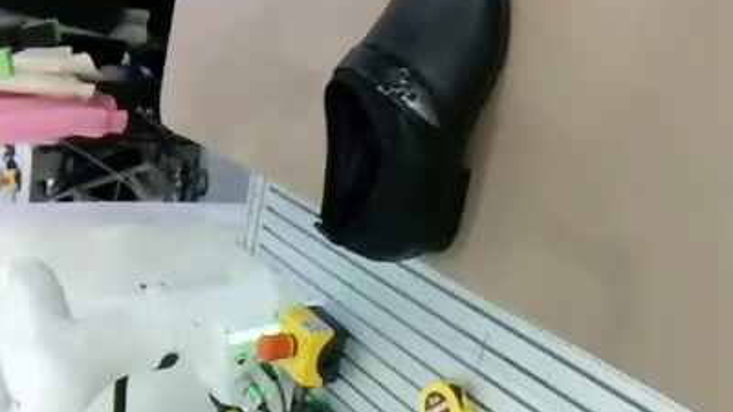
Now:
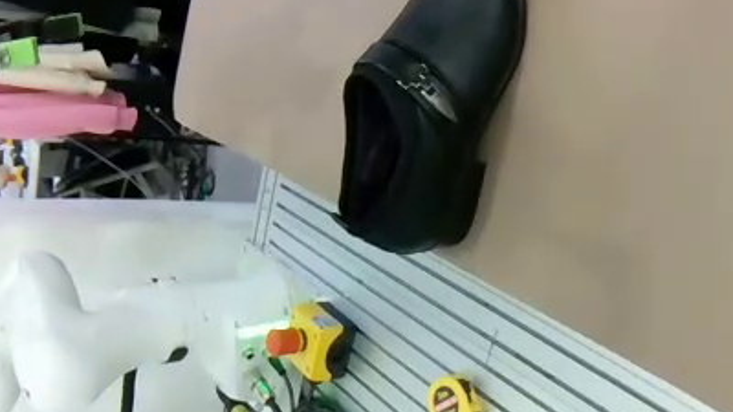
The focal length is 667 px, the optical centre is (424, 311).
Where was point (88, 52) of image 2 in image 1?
[77, 55]
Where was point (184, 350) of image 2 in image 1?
[174, 357]
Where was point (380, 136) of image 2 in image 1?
[362, 143]
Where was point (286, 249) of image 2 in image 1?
[276, 253]
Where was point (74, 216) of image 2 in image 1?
[66, 221]
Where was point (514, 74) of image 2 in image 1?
[498, 76]
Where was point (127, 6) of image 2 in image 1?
[115, 8]
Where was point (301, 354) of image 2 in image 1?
[292, 359]
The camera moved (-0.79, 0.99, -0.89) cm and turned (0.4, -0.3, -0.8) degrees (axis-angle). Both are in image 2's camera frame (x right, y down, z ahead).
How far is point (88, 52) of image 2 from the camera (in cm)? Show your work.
Same point in image 1: (77, 55)
Lens distortion: too large to triangulate
Estimated depth ≈ 152.7 cm
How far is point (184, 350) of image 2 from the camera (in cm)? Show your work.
Same point in image 1: (174, 357)
Lens distortion: too large to triangulate
Estimated depth ≈ 85.9 cm
